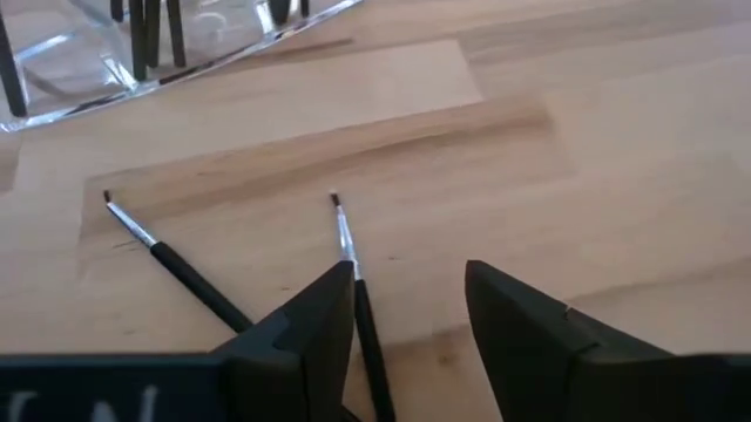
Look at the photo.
Measure the gap from the fingertips to the silver ferrule at pixel (132, 224). Round it. Answer: 4 inches.
how far is the hand from the handle at pixel (364, 314) at the finger tips
Round it. Answer: 1 inch.
